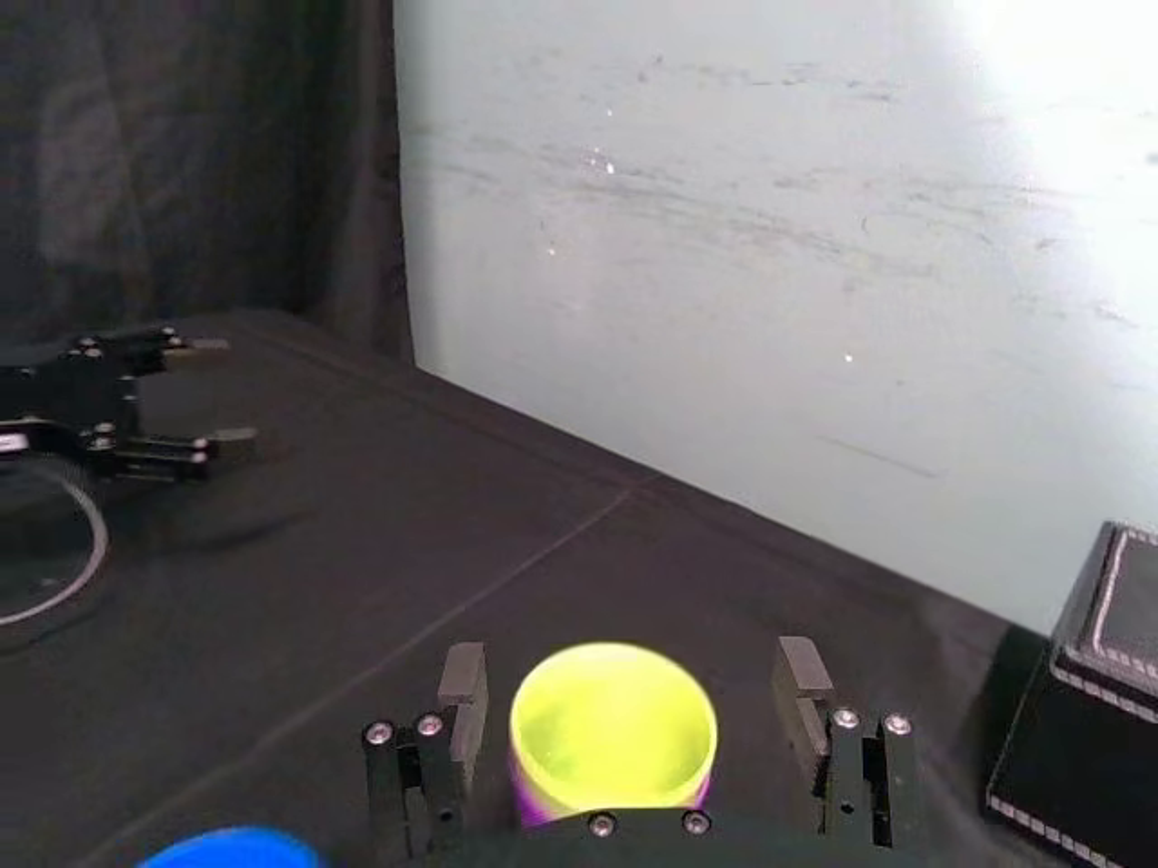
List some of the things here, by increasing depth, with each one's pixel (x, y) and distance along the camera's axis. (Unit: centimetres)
- yellow and purple cup: [594, 726], 25.8 cm
- black box: [1077, 769], 26.8 cm

